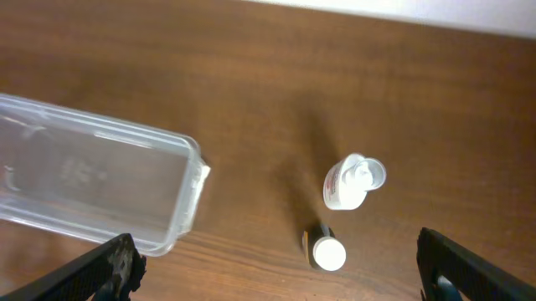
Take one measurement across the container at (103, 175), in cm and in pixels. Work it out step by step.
Physical span ≈ 13.8 cm
Edges: (79, 237), (108, 117)
Apparent span = √((108 − 79)² + (237 − 117)²) = 123 px
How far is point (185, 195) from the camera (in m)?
0.29
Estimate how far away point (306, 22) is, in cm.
45.3
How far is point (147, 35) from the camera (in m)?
0.45
